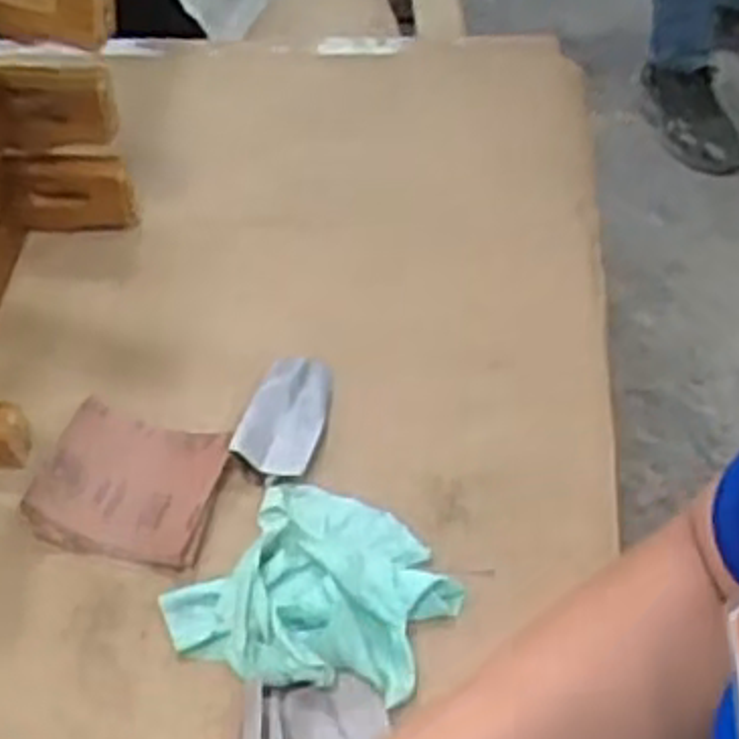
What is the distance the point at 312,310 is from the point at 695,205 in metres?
1.09

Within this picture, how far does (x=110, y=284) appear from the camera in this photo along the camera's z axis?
42.93 inches

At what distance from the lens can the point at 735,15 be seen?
1946mm

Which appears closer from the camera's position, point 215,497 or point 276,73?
point 215,497

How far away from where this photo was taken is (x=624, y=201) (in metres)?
1.87

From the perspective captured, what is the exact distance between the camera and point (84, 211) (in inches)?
42.71

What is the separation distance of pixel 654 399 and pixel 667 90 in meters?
0.49

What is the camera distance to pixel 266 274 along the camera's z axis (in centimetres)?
105.9

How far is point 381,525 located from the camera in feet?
2.94

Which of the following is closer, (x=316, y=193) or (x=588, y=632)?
(x=588, y=632)

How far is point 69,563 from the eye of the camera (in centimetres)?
89.2

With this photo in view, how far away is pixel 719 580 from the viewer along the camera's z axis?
1.504 ft

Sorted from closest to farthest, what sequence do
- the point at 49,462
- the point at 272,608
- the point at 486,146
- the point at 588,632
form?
the point at 588,632 → the point at 272,608 → the point at 49,462 → the point at 486,146

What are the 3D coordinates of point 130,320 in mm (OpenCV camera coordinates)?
(-206, -42, 1035)

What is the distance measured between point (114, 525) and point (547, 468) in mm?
334

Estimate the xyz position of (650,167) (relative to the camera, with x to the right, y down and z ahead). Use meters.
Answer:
(0.434, -0.313, 1.929)

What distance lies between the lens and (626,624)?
0.47 meters

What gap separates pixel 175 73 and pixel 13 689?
0.65 metres

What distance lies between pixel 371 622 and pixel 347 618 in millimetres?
17

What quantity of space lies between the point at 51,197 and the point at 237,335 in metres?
0.22

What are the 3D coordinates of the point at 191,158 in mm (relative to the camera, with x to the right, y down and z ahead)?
(-174, -205, 1183)

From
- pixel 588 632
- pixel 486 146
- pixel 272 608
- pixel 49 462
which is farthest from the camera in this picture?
pixel 486 146
